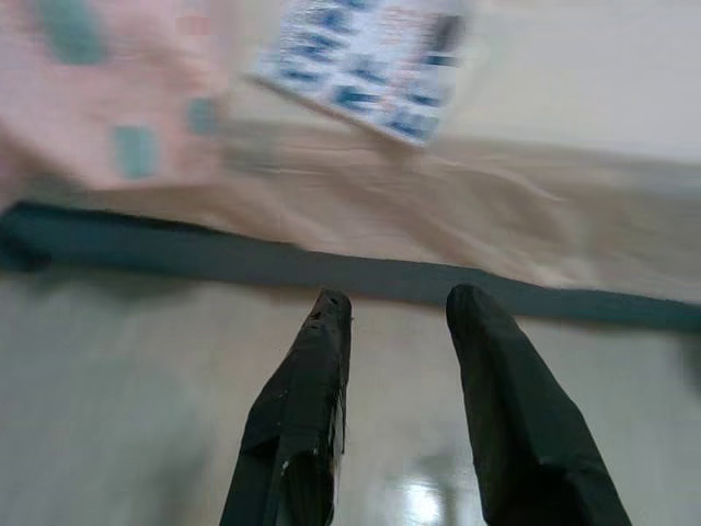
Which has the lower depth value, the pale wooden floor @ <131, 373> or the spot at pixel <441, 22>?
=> spot at pixel <441, 22>
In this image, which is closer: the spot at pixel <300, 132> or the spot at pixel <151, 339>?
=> spot at pixel <300, 132>
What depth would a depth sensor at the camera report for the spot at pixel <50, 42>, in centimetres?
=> 39.3
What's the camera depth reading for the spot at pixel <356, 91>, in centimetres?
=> 46.8
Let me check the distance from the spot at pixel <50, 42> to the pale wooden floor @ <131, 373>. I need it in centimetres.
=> 58.4
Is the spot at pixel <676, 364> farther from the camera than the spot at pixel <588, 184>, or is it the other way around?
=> spot at pixel <676, 364>
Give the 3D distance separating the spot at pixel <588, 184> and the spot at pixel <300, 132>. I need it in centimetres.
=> 32.1
